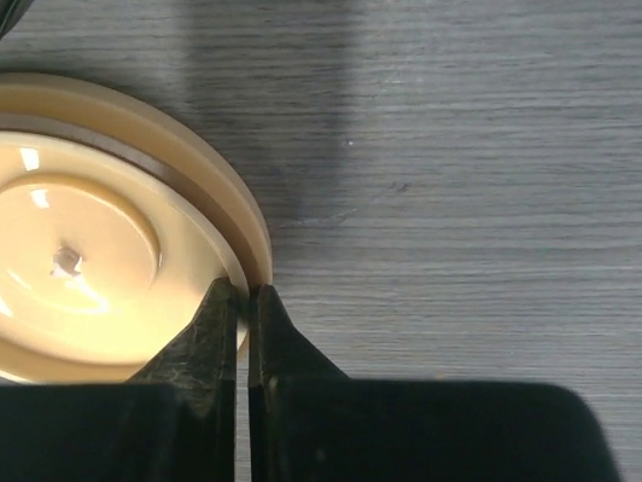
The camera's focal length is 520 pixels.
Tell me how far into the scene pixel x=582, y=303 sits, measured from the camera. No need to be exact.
I'd estimate 7 in.
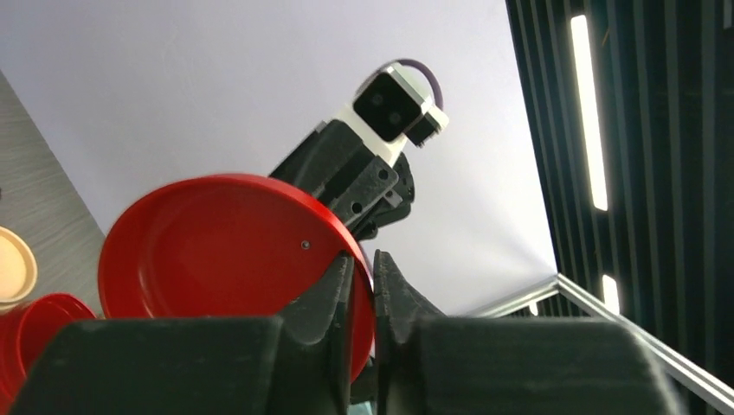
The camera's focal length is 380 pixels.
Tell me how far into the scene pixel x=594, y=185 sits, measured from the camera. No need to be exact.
I'd estimate 109 in.
